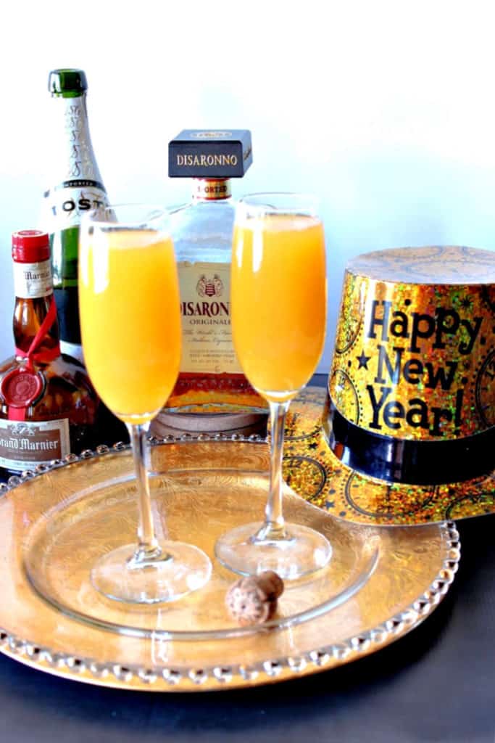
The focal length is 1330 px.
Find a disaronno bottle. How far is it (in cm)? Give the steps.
Location: (209, 289)
Opposite edges: (205, 131), (211, 430)
Apparent size = sqrt((211 - 205)**2 + (430 - 131)**2) = 299 px
True size ~ 21.9 cm
Depth = focal length * true size / apparent size = 1330 * 21.9 / 299 = 97.4 cm
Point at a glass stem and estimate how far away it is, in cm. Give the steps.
Location: (275, 476)
Opposite edges: (272, 538), (278, 403)
Apparent size = sqrt((278 - 272)**2 + (538 - 403)**2) = 135 px
True size ~ 8.7 cm
Depth = focal length * true size / apparent size = 1330 * 8.7 / 135 = 85.7 cm
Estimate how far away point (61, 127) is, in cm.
97.6
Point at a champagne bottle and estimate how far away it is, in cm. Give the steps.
Location: (70, 196)
Opposite edges: (68, 352), (70, 69)
Apparent size = sqrt((70 - 68)**2 + (352 - 69)**2) = 283 px
True size ~ 21.0 cm
Depth = focal length * true size / apparent size = 1330 * 21.0 / 283 = 98.7 cm
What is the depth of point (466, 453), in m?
0.863
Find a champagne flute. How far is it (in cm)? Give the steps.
Location: (135, 379)
Opposite edges: (123, 204), (153, 602)
Apparent size = sqrt((153 - 123)**2 + (602 - 204)**2) = 399 px
True size ~ 23.1 cm
Depth = focal length * true size / apparent size = 1330 * 23.1 / 399 = 77.0 cm
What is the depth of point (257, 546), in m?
0.847
